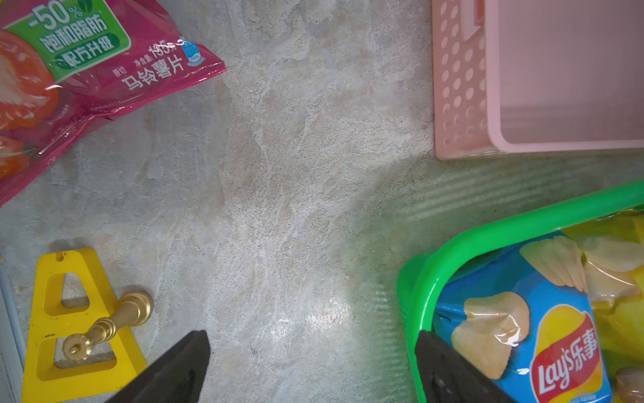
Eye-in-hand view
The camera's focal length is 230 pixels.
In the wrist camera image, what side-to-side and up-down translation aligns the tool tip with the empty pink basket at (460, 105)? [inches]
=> right 5.0 inches, up 2.9 inches
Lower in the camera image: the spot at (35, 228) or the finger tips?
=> the finger tips
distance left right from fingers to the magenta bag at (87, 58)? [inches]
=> left 6.0 inches
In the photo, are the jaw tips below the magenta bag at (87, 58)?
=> yes
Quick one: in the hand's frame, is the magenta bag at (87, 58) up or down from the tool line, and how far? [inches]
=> up 4.1 inches
